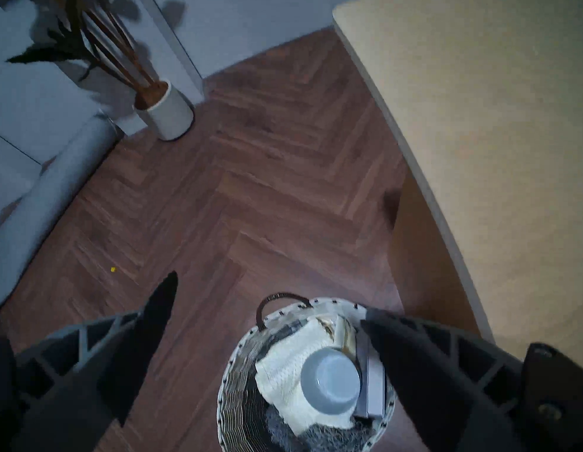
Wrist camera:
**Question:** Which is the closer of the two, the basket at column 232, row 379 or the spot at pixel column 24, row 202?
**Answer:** The basket at column 232, row 379 is closest.

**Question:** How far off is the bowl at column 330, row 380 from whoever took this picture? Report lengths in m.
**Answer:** Roughly 0.536 m from the viewpoint.

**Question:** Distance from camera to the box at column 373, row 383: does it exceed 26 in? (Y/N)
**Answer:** N

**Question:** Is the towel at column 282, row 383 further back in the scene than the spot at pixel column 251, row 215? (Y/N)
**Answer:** N

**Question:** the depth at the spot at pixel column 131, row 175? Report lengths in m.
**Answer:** 1.358 m from the camera.

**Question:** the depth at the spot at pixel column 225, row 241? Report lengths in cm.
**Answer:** Roughly 107.3 cm from the viewpoint.

